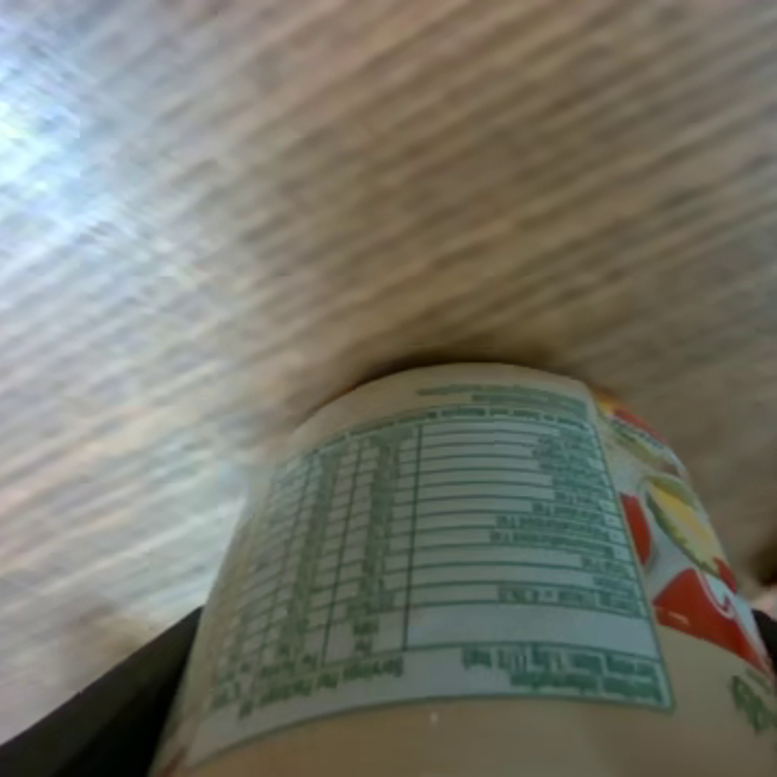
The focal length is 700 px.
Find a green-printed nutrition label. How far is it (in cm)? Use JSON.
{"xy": [434, 583], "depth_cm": 6.4}
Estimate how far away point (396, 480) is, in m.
0.076
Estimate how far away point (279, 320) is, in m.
0.091
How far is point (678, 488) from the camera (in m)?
0.088
